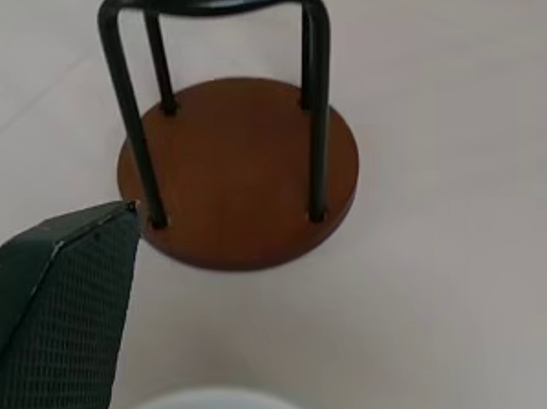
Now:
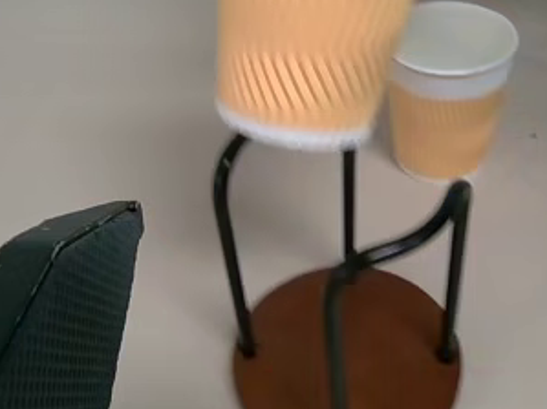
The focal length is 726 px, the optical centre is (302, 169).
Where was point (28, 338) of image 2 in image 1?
on the gripper
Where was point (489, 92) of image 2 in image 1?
out of view
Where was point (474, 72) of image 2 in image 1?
out of view
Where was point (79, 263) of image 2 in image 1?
on the gripper
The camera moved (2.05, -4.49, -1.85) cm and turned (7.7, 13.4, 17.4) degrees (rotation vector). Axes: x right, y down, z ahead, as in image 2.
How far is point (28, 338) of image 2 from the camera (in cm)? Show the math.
Match in image 1: it moves with the camera, so can't triangulate
Depth by eye ~ 6.7 cm
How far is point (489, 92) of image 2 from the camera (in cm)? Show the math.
Match in image 1: out of view, so can't triangulate
Depth by eye ~ 35.9 cm
